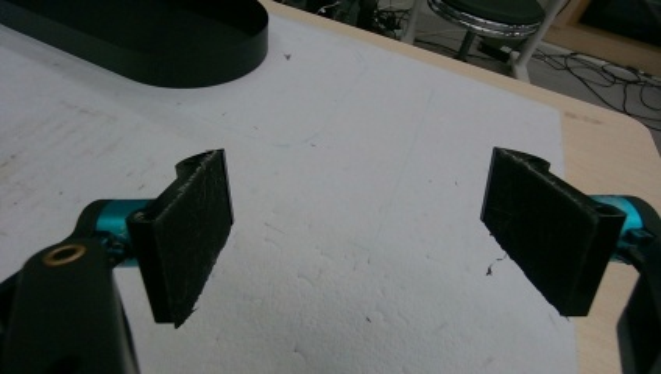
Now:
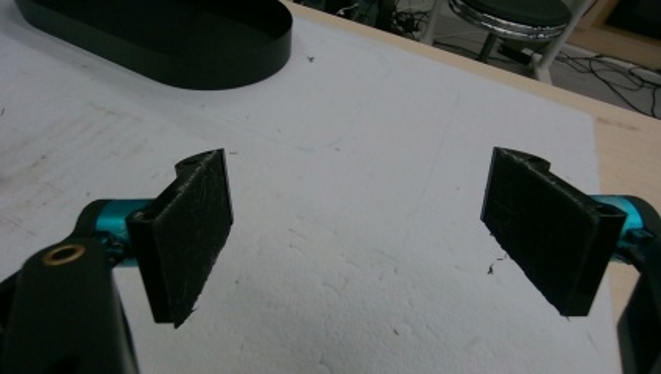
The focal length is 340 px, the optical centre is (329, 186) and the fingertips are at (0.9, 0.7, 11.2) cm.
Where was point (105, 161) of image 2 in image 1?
[78, 159]
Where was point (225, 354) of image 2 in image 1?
[201, 345]
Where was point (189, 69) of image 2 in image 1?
[164, 67]
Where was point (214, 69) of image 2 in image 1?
[190, 67]
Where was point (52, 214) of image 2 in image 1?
[23, 213]
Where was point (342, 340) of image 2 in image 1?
[316, 329]
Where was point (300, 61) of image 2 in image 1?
[276, 59]
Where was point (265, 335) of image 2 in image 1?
[241, 326]
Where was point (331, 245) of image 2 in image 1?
[306, 238]
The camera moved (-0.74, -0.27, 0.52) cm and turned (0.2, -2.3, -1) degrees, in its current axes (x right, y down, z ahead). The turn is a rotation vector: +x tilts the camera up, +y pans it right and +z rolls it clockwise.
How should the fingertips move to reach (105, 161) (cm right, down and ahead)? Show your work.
Match in image 1: (78, 159)
Lens distortion: small
With the camera's turn undone = (78, 159) rotated by (-0.2, 2.3, 1) degrees = (99, 157)
Parallax in x = 99 - 105 = -6 px, too small to triangulate
Depth ≈ 22.4 cm
Right of the camera ≈ -15.0 cm
Down from the camera ≈ -1.7 cm
Offset = (right, down, depth) - fingertips = (-15.0, -1.7, 22.4) - (0.9, 0.7, 11.2) = (-15.9, -2.4, 11.2) cm
Between the fingers? no
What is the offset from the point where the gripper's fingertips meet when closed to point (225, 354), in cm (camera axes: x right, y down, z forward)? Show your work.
Match in image 1: (201, 345)
Lens distortion: small
With the camera's turn undone = (201, 345) rotated by (-0.2, 2.3, 1) degrees = (213, 342)
Parallax in x = 213 - 225 = -12 px
Pixels from centre = 213 - 329 = -116 px
Depth = (focal length × move right - pixels from centre × move ahead) / parallax = (340 × (-0.74) - (-116) × 0.52) / (-12) = (-251.6 - (-60.32)) / (-12) = -191.28 / (-12) = 15.9 cm
Right of the camera = (x - centre x) × depth / focal length = (225 - 329) × 15.9 / 340 = -4.9 cm
Down from the camera = (y - centre y) × depth / focal length = (354 - 186) × 15.9 / 340 = 7.9 cm
Offset = (right, down, depth) - fingertips = (-4.9, 7.9, 15.9) - (0.9, 0.7, 11.2) = (-5.8, 7.2, 4.7) cm
Between the fingers? no
